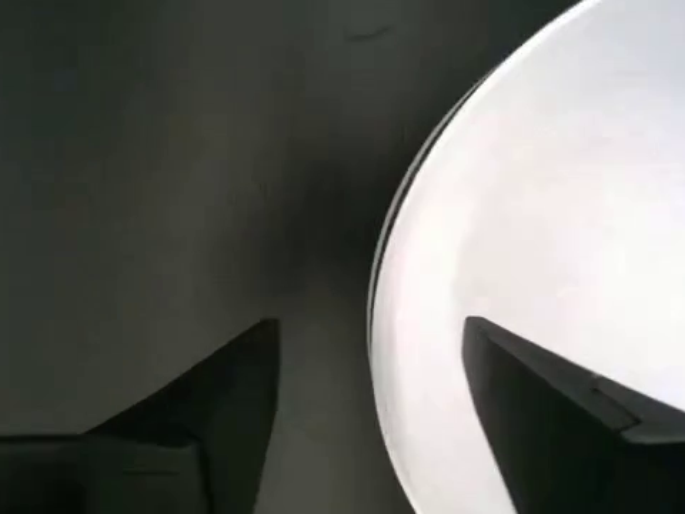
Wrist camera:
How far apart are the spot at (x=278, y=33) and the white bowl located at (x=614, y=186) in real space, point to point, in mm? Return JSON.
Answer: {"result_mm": 119}
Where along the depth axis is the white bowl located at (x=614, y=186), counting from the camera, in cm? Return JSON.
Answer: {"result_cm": 14.5}
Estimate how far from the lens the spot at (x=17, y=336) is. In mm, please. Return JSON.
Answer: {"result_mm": 173}
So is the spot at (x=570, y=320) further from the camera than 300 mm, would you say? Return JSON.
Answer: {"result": false}
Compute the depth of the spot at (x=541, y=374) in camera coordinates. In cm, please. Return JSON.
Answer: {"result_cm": 7.6}
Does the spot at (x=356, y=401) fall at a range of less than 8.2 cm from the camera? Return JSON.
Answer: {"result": false}
